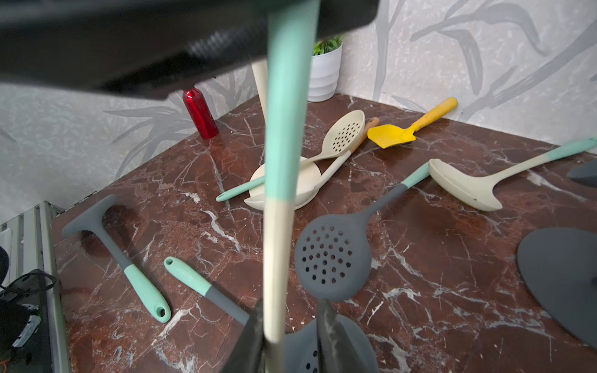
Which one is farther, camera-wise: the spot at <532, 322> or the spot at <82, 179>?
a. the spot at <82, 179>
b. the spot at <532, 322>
a. the spot at <82, 179>
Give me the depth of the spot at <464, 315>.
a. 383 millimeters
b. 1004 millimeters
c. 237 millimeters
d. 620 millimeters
c. 237 millimeters
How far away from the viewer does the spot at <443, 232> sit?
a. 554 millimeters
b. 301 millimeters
b. 301 millimeters
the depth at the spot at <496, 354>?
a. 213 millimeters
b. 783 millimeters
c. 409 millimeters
a. 213 millimeters
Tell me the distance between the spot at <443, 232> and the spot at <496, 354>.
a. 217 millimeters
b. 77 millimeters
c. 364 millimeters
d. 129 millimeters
d. 129 millimeters
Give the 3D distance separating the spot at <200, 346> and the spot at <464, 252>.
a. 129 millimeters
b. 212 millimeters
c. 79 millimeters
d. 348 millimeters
d. 348 millimeters
